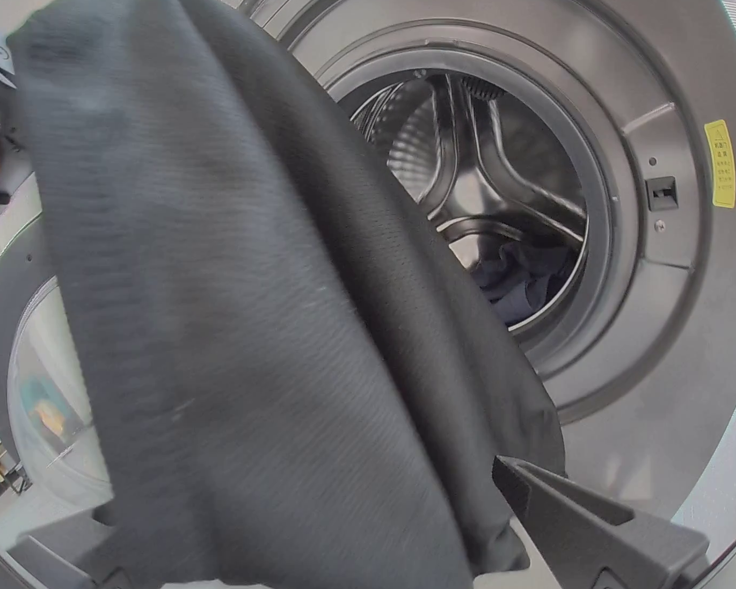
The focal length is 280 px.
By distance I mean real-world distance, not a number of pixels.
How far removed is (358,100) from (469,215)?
0.315 metres

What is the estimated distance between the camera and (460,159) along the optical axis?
432 millimetres

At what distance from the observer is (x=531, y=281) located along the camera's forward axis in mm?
323

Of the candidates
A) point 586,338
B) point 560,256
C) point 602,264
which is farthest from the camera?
point 560,256

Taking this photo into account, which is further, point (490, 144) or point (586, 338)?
point (490, 144)

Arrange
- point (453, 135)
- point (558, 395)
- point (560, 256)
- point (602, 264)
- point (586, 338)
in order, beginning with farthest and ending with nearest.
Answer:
point (453, 135)
point (560, 256)
point (558, 395)
point (586, 338)
point (602, 264)

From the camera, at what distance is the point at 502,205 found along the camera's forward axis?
1.430 feet

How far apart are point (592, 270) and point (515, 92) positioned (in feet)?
0.433

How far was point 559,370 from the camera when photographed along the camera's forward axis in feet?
0.716

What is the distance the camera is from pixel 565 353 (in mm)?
207

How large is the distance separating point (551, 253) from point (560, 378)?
219mm

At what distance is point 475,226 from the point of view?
478 millimetres

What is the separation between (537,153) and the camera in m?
0.380

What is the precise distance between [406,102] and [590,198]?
16.40 inches

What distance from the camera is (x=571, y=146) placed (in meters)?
0.145

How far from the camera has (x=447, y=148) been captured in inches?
17.22

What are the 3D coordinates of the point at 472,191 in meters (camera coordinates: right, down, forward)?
(0.177, -0.176, 0.449)

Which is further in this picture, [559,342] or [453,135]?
[453,135]

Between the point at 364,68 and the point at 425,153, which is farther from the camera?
the point at 425,153

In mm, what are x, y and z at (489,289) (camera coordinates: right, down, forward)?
(179, -9, 394)

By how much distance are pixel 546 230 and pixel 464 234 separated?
14.4cm

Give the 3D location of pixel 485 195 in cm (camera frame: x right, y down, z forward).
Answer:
(19.7, -16.8, 44.1)

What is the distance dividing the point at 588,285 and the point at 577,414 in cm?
13.4
